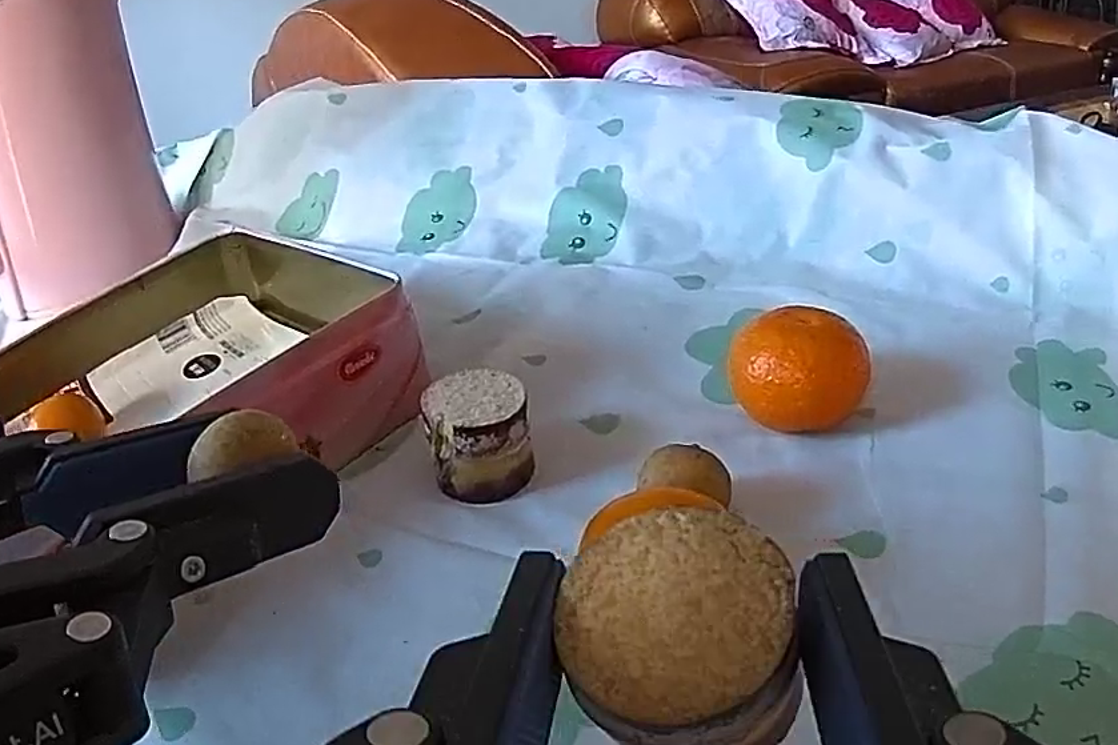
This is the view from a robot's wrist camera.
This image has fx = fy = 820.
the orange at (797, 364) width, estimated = 1.9 in.
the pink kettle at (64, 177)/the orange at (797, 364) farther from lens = The pink kettle.
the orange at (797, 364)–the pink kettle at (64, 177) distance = 17.2 in.
